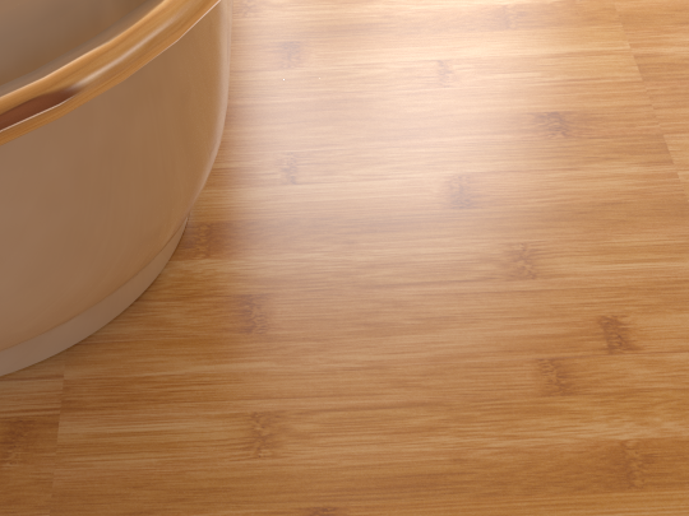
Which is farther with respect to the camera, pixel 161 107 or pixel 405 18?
pixel 405 18

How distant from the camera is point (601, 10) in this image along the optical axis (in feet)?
6.13

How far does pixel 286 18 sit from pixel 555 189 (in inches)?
21.5

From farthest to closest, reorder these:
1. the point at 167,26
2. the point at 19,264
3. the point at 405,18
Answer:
1. the point at 405,18
2. the point at 19,264
3. the point at 167,26

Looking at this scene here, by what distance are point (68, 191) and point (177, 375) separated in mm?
397

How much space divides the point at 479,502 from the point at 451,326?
0.82ft

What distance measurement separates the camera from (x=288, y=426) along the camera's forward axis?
1327 millimetres

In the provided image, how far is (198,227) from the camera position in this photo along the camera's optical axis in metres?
1.54

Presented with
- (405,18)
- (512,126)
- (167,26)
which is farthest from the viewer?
(405,18)

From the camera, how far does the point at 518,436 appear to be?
1.33 meters

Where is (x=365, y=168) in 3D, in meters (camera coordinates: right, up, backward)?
(0.03, 0.13, -1.62)

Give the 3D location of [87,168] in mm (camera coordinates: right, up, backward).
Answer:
(-237, 83, -1035)

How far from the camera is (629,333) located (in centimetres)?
143

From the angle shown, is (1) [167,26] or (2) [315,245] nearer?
(1) [167,26]

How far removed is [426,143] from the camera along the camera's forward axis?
1656 mm

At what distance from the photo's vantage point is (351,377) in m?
1.38

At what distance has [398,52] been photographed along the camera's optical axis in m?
1.79

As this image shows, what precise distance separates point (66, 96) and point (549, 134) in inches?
37.8

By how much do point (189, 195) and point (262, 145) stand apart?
40 centimetres

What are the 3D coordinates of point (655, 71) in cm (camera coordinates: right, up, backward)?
(47, 28, -177)

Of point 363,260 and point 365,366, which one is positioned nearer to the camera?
point 365,366

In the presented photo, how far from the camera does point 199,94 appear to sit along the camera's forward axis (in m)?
1.16

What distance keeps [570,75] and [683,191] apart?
275 mm
